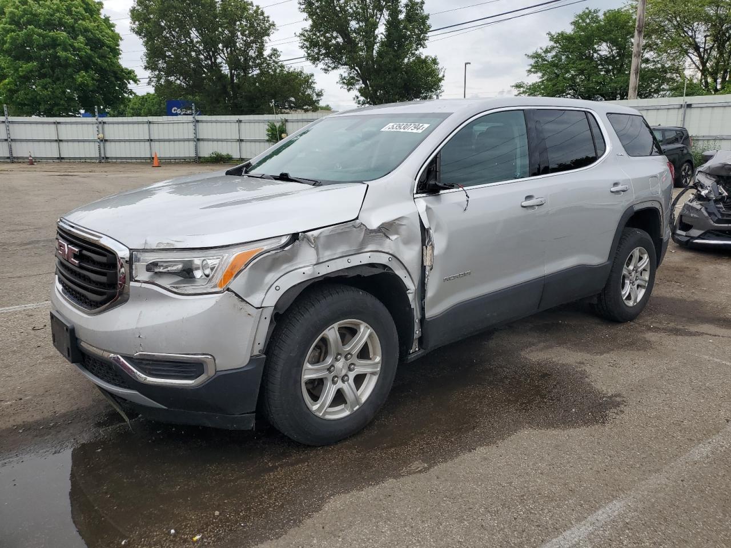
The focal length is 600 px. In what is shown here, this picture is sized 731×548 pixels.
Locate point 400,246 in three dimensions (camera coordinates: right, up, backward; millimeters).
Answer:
(187, 150, -3238)

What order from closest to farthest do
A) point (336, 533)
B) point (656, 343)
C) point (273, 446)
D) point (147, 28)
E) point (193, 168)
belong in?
1. point (336, 533)
2. point (273, 446)
3. point (656, 343)
4. point (193, 168)
5. point (147, 28)

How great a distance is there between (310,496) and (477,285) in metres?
1.65

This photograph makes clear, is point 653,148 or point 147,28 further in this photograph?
point 147,28

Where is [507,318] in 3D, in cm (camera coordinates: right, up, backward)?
(96, -30, -403)

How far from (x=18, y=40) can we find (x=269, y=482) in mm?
46140

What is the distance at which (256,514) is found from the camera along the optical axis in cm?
263

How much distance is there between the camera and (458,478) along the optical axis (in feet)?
9.47

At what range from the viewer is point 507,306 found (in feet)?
13.0

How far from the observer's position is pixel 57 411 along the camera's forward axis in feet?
11.7

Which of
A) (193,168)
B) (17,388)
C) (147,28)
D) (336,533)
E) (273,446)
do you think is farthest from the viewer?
(147,28)

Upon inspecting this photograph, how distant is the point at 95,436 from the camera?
10.8 ft

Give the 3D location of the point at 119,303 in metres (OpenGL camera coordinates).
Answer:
(-1.13, -0.14, -2.75)

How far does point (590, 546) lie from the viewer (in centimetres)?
241

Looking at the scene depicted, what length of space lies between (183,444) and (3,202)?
478 inches

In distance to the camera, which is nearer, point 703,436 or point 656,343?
point 703,436

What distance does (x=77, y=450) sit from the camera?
10.4 feet

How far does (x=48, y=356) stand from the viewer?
436cm

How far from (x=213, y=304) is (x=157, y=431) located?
3.82ft

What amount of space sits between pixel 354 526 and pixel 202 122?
28.8 metres

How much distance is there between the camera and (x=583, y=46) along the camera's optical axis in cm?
4584

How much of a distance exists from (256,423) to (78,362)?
1021 millimetres
